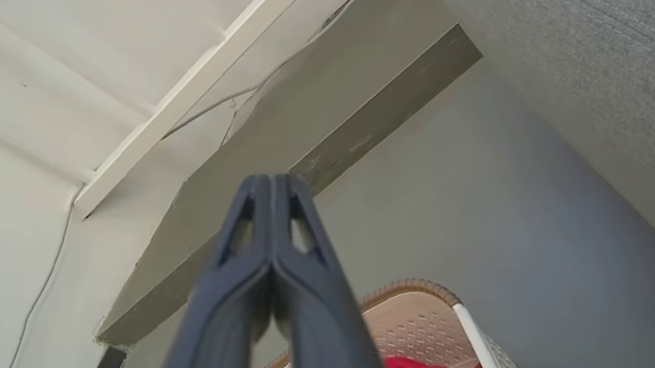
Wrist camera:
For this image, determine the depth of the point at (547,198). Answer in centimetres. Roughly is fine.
The camera is 57 cm from the point at (547,198).
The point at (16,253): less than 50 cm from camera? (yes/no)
No.
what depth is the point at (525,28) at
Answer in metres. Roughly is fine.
I'd estimate 0.31 m.
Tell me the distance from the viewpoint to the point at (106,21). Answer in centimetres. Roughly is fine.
The camera is 95 cm from the point at (106,21).
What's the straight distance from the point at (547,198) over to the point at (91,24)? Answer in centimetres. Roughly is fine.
~86 cm
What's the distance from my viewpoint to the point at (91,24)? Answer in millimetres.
949 mm from the camera.
